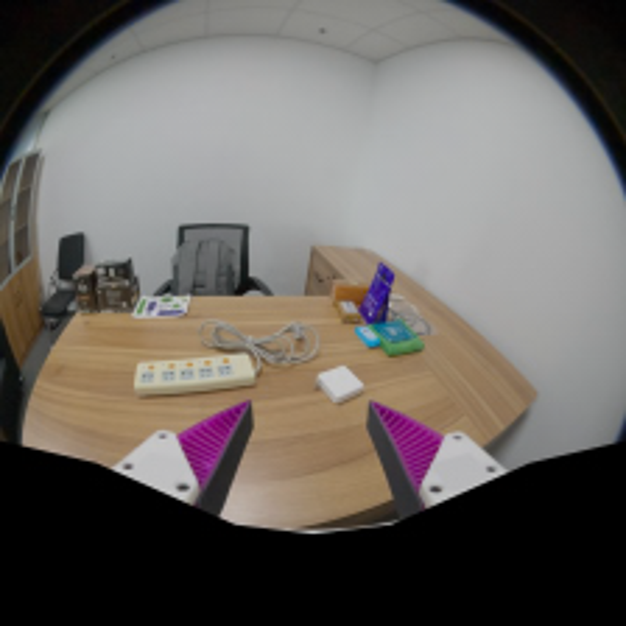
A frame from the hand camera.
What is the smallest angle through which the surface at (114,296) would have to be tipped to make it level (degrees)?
87

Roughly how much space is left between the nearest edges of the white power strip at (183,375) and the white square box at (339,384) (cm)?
13

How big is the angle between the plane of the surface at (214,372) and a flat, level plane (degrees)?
1

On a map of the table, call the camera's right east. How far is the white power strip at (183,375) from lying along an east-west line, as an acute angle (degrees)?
23

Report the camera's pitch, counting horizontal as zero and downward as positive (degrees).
29

